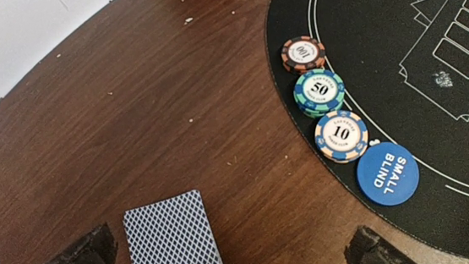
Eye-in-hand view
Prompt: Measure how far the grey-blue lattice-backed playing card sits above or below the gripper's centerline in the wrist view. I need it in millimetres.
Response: 78 millimetres down

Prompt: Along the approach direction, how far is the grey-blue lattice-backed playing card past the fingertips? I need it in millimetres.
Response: 49 millimetres

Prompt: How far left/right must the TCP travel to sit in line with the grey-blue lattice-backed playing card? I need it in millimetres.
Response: 37 millimetres left

